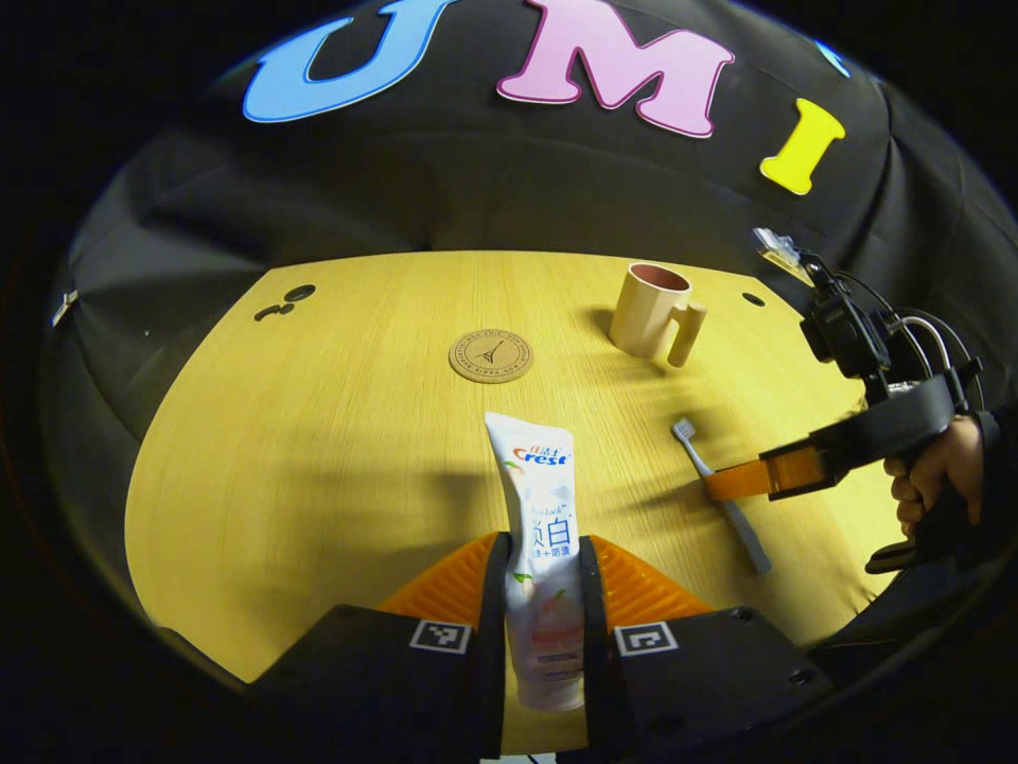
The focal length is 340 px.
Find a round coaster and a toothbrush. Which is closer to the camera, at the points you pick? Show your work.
Round coaster: at (491, 357), depth ≈ 35.7 cm
Toothbrush: at (743, 533), depth ≈ 23.6 cm
Comparison: 23.6 < 35.7
Closer: toothbrush
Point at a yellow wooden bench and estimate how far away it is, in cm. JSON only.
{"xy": [294, 446], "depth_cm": 24.0}
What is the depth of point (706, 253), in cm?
59.1
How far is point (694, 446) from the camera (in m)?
0.31
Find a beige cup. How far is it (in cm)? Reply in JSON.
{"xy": [650, 311], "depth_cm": 35.0}
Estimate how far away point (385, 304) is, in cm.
40.6
